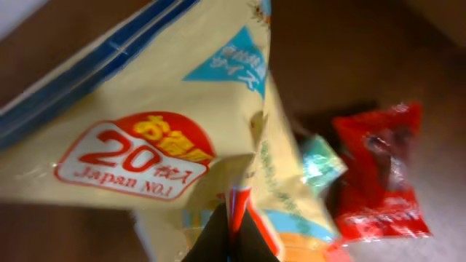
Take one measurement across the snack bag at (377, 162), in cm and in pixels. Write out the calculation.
Real size ≈ 15.1 cm
Edges: (374, 111), (383, 237)
Apparent size = √((383 − 374)² + (237 − 111)²) = 126 px
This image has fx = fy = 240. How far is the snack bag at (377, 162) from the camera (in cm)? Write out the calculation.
Depth = focal length × real size ÷ apparent size = 240 × 15.1 ÷ 126 = 28.8 cm
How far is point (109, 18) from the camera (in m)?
0.321
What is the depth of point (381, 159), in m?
0.276
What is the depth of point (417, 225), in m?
0.279
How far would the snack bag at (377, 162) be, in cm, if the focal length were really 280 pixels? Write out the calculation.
Depth = focal length × real size ÷ apparent size = 280 × 15.1 ÷ 126 = 33.6 cm
